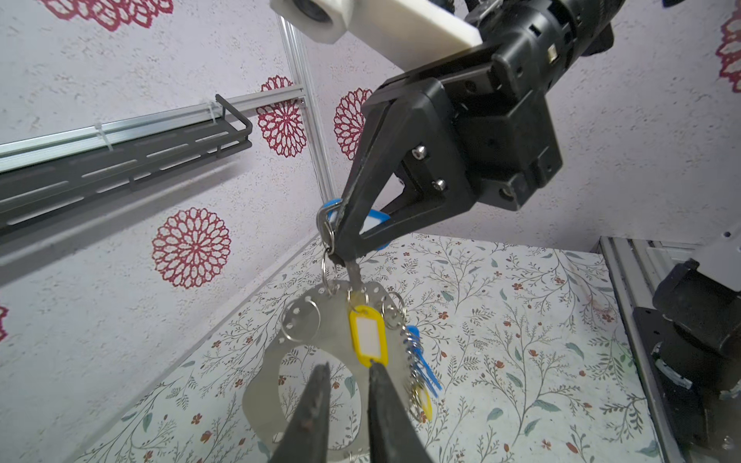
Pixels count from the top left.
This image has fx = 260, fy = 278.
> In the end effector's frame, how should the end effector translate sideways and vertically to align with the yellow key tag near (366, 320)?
right by 0.5 in; down by 1.0 in
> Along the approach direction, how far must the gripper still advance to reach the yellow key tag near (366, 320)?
around 2.1 in
